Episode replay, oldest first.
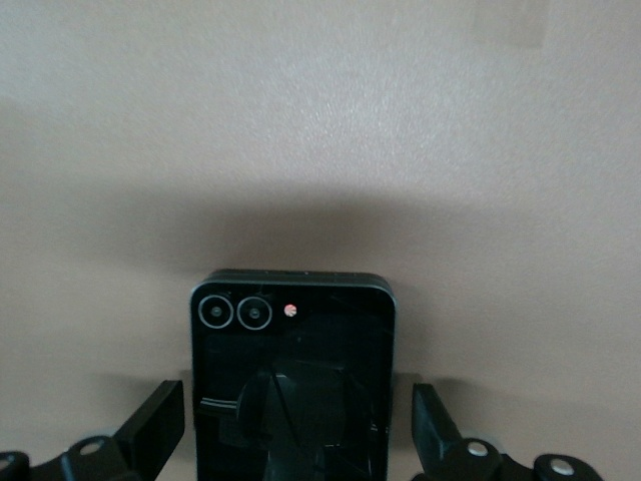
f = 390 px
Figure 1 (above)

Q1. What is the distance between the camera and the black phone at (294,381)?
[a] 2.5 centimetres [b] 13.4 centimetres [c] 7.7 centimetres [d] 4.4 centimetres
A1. [b]

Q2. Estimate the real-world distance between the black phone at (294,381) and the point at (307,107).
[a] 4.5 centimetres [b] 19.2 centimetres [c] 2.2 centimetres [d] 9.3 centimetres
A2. [d]

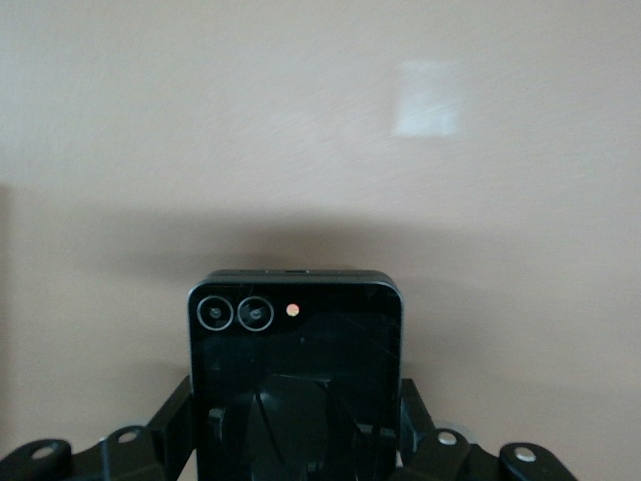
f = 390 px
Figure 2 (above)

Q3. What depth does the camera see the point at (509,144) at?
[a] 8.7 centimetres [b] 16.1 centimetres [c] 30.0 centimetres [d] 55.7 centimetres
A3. [b]

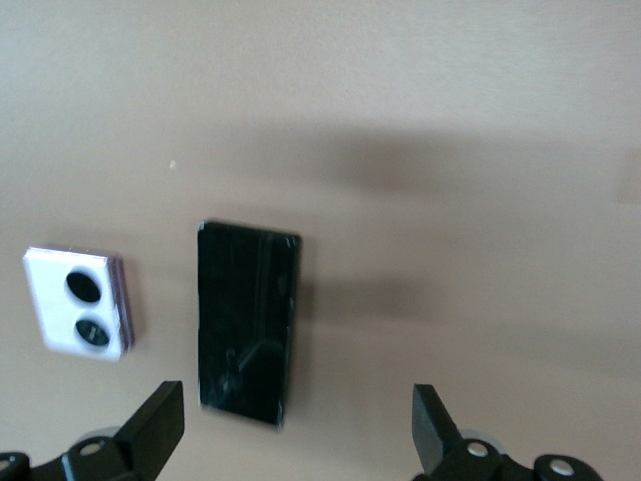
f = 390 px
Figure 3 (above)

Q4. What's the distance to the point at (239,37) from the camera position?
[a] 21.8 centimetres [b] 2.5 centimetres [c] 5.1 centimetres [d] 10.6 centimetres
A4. [a]

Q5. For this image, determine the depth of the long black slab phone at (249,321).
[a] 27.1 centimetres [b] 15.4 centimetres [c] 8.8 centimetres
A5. [a]

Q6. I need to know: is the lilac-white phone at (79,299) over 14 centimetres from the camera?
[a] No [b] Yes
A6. [b]

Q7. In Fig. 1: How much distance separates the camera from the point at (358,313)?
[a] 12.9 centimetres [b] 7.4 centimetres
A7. [a]

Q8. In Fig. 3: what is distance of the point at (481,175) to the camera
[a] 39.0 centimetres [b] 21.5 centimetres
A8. [b]

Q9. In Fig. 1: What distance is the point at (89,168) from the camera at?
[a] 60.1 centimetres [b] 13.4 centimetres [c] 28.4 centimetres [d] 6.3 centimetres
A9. [b]

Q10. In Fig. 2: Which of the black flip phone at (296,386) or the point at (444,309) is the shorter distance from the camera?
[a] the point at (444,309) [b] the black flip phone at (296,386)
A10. [b]

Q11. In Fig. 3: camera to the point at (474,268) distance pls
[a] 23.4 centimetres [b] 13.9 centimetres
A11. [a]

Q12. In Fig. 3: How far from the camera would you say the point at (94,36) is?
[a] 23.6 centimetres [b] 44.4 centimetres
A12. [a]

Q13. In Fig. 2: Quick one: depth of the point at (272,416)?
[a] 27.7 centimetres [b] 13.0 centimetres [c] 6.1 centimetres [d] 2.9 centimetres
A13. [b]

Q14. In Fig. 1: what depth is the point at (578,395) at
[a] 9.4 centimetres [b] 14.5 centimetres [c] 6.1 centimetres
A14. [b]

